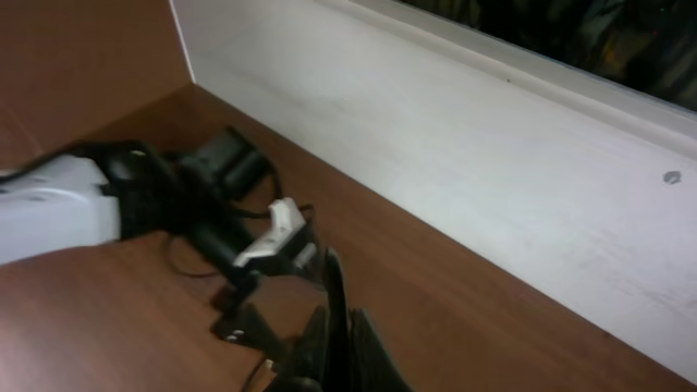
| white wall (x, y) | (491, 142) |
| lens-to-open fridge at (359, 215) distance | No open fridge in view |
